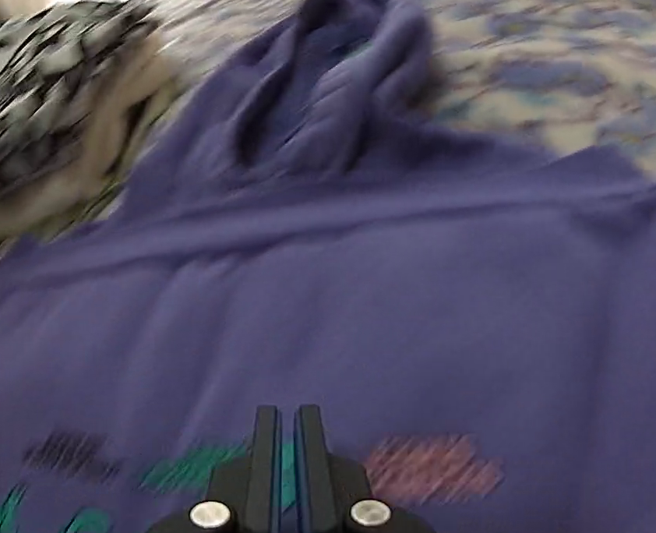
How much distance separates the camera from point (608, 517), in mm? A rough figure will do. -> 123
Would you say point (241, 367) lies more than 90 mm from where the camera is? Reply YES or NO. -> YES
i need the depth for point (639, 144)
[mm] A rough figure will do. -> 256
